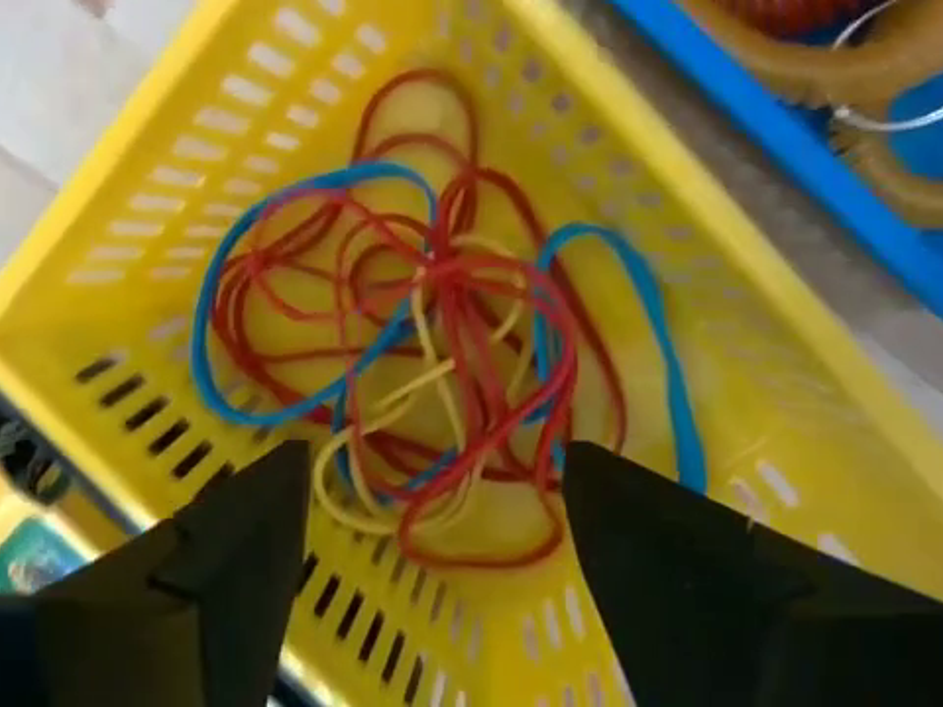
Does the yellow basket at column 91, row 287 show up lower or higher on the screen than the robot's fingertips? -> higher
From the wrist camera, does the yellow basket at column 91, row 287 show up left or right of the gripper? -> left
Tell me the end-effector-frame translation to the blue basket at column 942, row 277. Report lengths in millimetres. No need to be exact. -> right by 65 mm / up by 36 mm / back by 13 mm
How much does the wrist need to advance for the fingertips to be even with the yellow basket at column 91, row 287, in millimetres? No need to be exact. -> 32 mm
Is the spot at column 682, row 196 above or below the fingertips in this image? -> above
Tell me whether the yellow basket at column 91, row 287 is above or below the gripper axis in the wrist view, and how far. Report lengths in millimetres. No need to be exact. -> up by 23 mm
